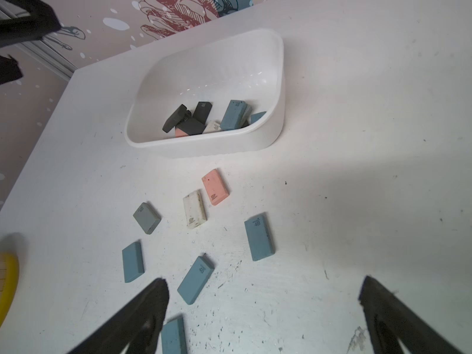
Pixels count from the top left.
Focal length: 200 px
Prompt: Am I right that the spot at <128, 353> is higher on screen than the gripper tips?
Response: No.

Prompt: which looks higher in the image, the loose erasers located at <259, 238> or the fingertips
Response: The loose erasers located at <259, 238>.

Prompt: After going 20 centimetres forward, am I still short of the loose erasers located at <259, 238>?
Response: No.

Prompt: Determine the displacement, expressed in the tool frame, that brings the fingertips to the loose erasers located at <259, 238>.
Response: Left by 0.6 centimetres, down by 7.7 centimetres, forward by 11.5 centimetres.

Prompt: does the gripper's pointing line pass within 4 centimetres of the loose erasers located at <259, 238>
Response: No.

